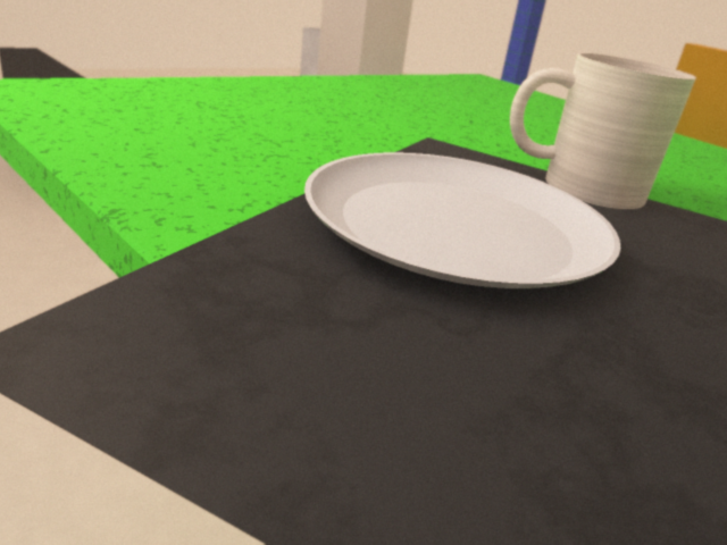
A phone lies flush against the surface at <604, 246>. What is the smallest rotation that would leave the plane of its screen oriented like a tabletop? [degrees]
40°

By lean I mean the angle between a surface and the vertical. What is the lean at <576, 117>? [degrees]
1°

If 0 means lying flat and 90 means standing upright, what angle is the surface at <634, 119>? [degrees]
89°

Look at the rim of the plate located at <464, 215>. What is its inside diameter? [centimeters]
17 centimeters

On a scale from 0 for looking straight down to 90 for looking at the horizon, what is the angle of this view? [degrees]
61°

